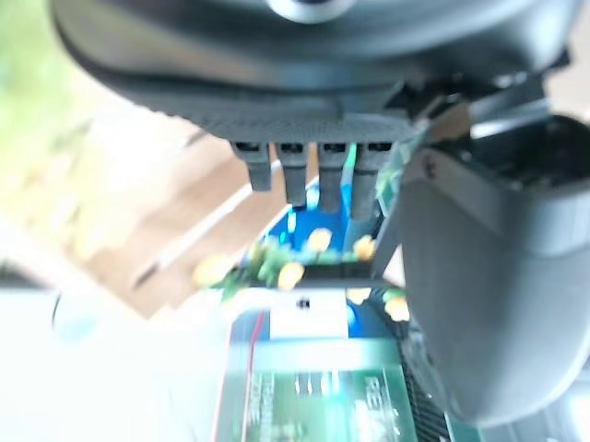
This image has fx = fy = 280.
The spot at (426,77) sits 53 mm from the camera.
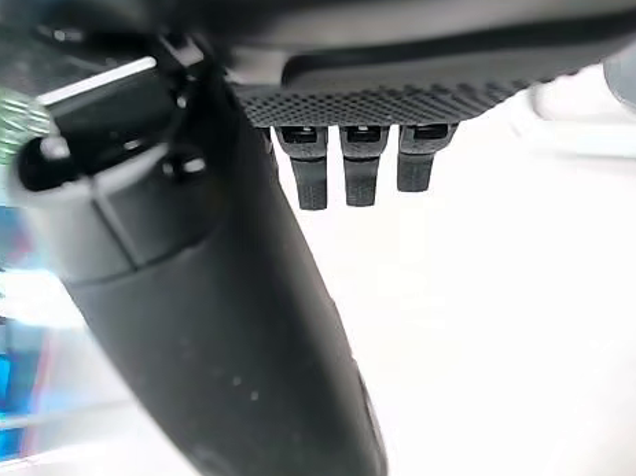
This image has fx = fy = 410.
The spot at (157,84) sits 54 mm from the camera.
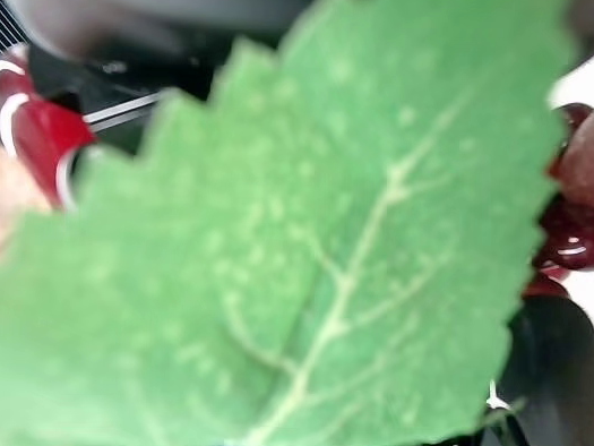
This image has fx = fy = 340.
The spot at (91,142) sits 78 mm from the camera.
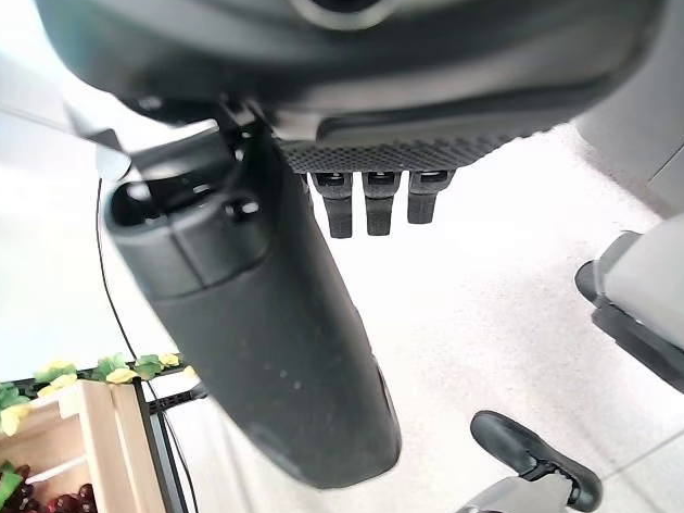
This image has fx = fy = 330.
The spot at (381,144) sits 67 mm from the camera.
